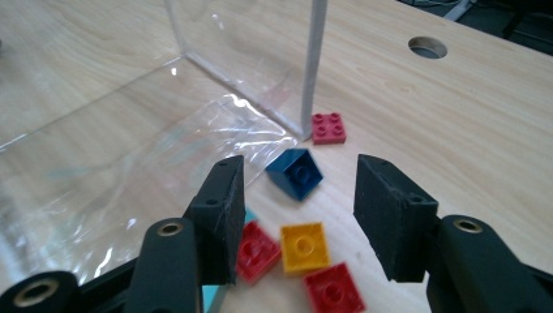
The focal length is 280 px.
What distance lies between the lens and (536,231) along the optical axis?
0.748 feet

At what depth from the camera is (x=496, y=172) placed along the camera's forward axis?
0.259 m

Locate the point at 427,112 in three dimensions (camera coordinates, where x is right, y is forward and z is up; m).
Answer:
(0.162, 0.302, 0.048)

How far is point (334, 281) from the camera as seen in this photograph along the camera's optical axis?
186mm

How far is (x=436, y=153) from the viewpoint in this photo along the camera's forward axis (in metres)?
0.271

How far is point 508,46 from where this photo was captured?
14.62 inches

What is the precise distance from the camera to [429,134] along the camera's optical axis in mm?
284

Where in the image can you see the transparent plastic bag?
[131,163]

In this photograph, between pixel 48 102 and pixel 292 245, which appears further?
pixel 48 102

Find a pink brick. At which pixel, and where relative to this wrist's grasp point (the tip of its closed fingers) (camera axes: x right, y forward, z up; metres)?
(329,128), offset (0.044, 0.165, 0.037)

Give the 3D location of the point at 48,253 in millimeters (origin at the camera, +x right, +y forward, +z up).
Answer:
(-173, 214, -73)

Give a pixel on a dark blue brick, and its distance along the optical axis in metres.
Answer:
(296, 172), 0.230 metres

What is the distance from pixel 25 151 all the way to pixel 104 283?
0.953ft

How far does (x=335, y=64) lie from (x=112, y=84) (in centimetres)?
26.3

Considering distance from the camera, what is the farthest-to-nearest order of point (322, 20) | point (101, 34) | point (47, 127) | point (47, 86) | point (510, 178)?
point (101, 34), point (47, 86), point (47, 127), point (510, 178), point (322, 20)

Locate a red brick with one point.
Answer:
[254,251]

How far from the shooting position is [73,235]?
0.222m

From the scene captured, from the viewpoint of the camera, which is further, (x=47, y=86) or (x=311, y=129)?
(x=47, y=86)

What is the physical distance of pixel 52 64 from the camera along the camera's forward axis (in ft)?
1.120

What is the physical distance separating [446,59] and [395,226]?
1.192 feet

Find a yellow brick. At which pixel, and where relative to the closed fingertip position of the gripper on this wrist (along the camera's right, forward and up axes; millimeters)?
(304,247), offset (12, 89, -55)

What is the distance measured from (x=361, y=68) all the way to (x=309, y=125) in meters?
0.130
